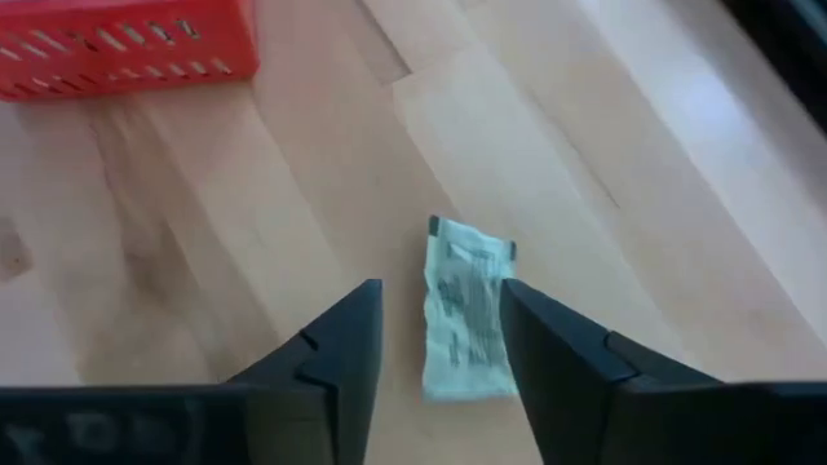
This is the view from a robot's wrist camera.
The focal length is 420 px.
[request] Which side would I find the small red latticed plastic basket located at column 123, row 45 on relative to my fingers, left or right?
[reply] left
[request] Measure how far the pale green-and-white paper sachet is from the gripper's fingertips.
[reply] 25 mm
[request] Looking through the gripper camera, what's the vertical distance between the gripper's aim line and the small red latticed plastic basket?
[reply] up 63 mm
[request] Would the hand remain short of the small red latticed plastic basket following a 20 mm forward move along its axis?
[reply] yes
